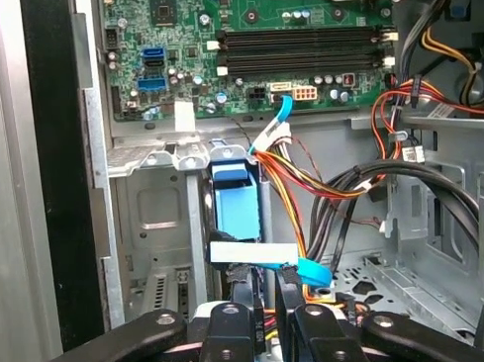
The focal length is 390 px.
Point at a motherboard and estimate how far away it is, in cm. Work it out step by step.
Pixel: (242, 4)
Edges: (103, 10), (391, 10)
Size in pixels = 391 - 103 = 288 px
Actual size: about 24.8 cm
Distance from the camera = focal length * actual size / size in pixels = 390 * 24.8 / 288 = 33.6 cm
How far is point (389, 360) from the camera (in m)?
0.10
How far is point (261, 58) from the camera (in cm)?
33.1
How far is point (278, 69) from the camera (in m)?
0.33
